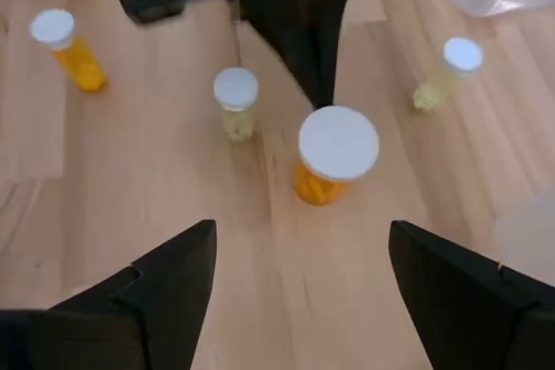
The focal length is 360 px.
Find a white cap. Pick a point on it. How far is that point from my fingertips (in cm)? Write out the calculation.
Where the fingertips would meet: pixel (309, 235), depth ~ 10.9 cm
White cap: pixel (338, 141), depth ~ 19.6 cm
Ahead = object depth - fingertip depth = 19.6 - 10.9 = 8.7 cm
Right of the fingertips ~ 2.5 cm
Down from the fingertips ~ -3.6 cm
Total distance = sqrt(ahead**2 + right**2 + down**2) = sqrt(8.7**2 + 2.5**2 + (-3.6)**2) = 9.7 cm
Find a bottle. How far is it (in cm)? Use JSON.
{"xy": [51, 25], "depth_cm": 22.2}
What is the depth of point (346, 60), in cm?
30.2
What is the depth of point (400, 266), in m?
0.098
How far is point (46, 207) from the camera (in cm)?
24.5
